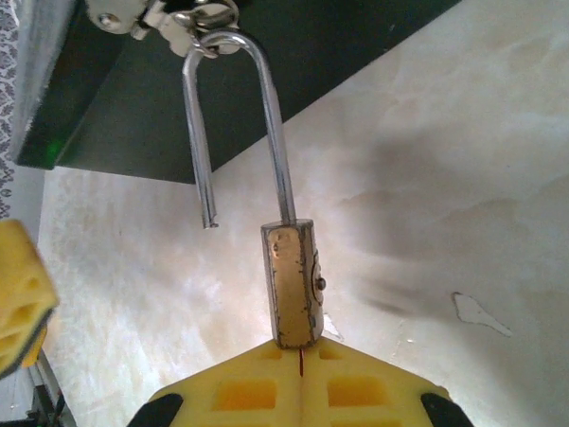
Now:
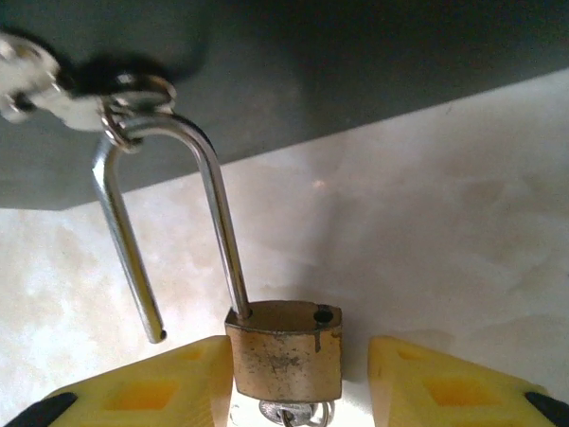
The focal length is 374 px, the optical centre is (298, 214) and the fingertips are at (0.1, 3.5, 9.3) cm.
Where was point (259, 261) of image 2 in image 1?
[337, 180]
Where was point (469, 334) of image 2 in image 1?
[532, 195]
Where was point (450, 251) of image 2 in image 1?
[503, 119]
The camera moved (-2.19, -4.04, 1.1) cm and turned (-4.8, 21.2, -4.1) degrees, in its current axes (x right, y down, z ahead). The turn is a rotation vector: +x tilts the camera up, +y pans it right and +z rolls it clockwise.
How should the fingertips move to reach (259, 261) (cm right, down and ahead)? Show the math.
Match in image 1: (337, 180)
Lens distortion: small
Without the rotation = (337, 180) rotated by (4.8, -21.2, 4.1) degrees = (199, 144)
Shift in y = 144 − 261 = -117 px
Pixels from centre = 144 − 214 = -70 px
Depth = (focal length × move down − pixels from centre × move ahead) ÷ shift = (374 × (-4.04) − (-70) × 1.1) ÷ (-117) = (-1510.96 − (-77)) ÷ (-117) = -1433.96 ÷ (-117) = 12.3 cm
Right of the camera = (x − centre x) × depth ÷ focal length = (259 − 298) × 12.3 ÷ 374 = -1.3 cm
Down from the camera = (y − centre y) × depth ÷ focal length = (261 − 214) × 12.3 ÷ 374 = 1.5 cm
From the fingertips = (right, down, depth) − fingertips = (-1.3, 1.5, 12.3) − (0.1, 3.5, 9.3) = (-1.4, -2.0, 3.0) cm
Would closing now pinch that exact spot? no
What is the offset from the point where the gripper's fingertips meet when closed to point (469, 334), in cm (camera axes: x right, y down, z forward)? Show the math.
Match in image 1: (532, 195)
Lens distortion: small
Without the rotation = (532, 195) rotated by (4.8, -21.2, 4.1) degrees = (372, 178)
Shift in y = 178 − 334 = -156 px
Pixels from centre = 178 − 214 = -36 px
Depth = (focal length × move down − pixels from centre × move ahead) ÷ shift = (374 × (-4.04) − (-36) × 1.1) ÷ (-156) = (-1510.96 − (-39.6)) ÷ (-156) = -1471.36 ÷ (-156) = 9.4 cm
Right of the camera = (x − centre x) × depth ÷ focal length = (469 − 298) × 9.4 ÷ 374 = 4.3 cm
Down from the camera = (y − centre y) × depth ÷ focal length = (334 − 214) × 9.4 ÷ 374 = 3.0 cm
From the fingertips = (right, down, depth) − fingertips = (4.3, 3.0, 9.4) − (0.1, 3.5, 9.3) = (4.2, -0.5, 0.1) cm
Would closing now pinch that exact spot? maybe
